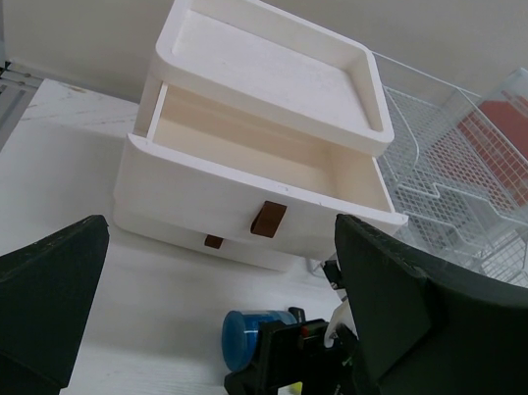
The blue container near (240, 327) is the target; the vertical direction the top brown handle near (266, 223) needs to travel in the image is down.
To line the top brown handle near (266, 223) up with the gripper, the robot's other arm would have to move it in this image to the left.
The correct sideways move for the gripper to line up with the blue container near (240, 327) is to the right.
